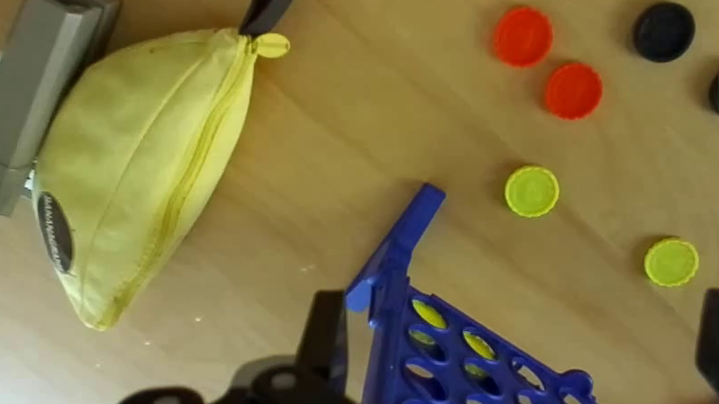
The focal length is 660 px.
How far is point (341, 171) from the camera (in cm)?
40.2
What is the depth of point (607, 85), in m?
0.37
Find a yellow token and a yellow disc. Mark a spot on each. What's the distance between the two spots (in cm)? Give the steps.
Yellow token: pixel (532, 185), depth ≈ 39.4 cm
Yellow disc: pixel (673, 257), depth ≈ 40.8 cm
Offset across the image ≈ 10.0 cm
Depth offset = 40.8 - 39.4 = 1.4 cm
Straight-line distance = √(offset across the image² + depth offset²) = √(10.0² + 1.4²) = 10.1 cm
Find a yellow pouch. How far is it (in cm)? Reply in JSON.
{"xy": [141, 140], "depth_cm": 35.0}
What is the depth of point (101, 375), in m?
0.47
